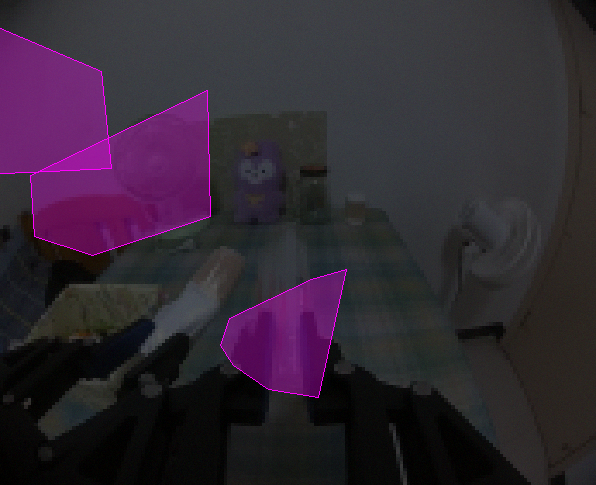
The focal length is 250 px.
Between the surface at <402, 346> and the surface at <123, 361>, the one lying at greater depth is the surface at <402, 346>.
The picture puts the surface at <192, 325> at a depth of 14.0 cm.
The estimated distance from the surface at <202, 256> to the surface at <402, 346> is 42.7 cm.
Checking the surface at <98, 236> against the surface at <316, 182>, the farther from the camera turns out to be the surface at <98, 236>.
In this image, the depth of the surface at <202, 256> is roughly 52.2 cm.
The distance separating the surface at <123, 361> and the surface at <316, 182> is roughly 55.3 cm.
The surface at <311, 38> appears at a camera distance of 50.9 cm.
